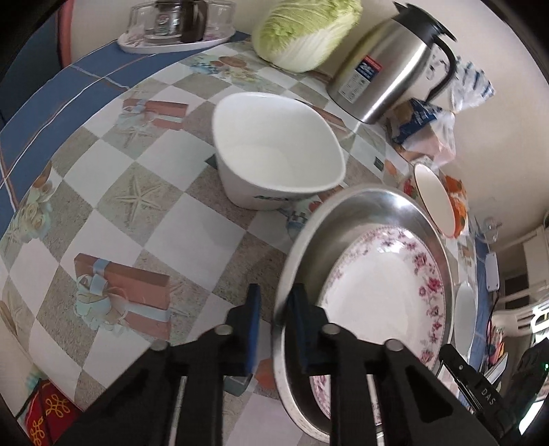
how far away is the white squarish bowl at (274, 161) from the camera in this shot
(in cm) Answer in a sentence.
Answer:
The white squarish bowl at (274, 161) is at a depth of 22.2 centimeters.
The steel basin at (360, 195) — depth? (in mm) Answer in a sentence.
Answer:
Measured from the camera, the steel basin at (360, 195) is 160 millimeters away.
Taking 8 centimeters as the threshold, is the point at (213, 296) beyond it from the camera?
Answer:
yep
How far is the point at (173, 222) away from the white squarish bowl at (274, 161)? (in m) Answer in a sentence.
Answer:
From the point at (173, 222) to the white squarish bowl at (274, 161) it is 0.126 meters.
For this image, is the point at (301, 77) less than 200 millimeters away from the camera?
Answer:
nope
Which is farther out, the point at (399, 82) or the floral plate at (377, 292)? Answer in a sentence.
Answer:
Of the point at (399, 82) and the floral plate at (377, 292), the one sitting further away is the point at (399, 82).
